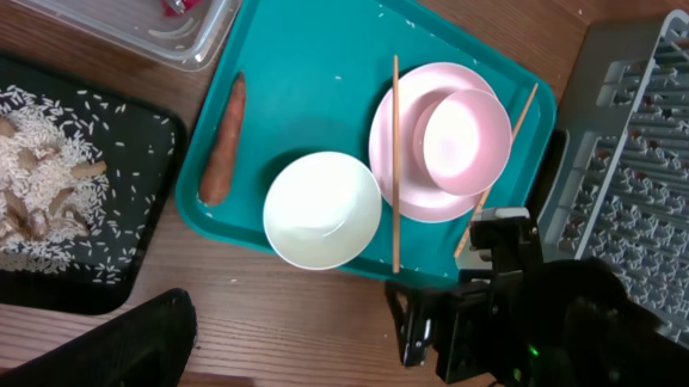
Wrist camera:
Name the horizontal side of the teal tray at (x=325, y=24), as seen in the picture, where the gripper is.
a. left b. right
Answer:
b
To back the gripper away from the chopstick at (x=484, y=195) along the image's horizontal axis, should it move left or right?
a. left b. right
Answer:
a
With fingertips that can travel 800 millimetres in a straight line, would the gripper manage to reach the white bowl at (x=323, y=208)?
a. Yes b. No
Answer:
a
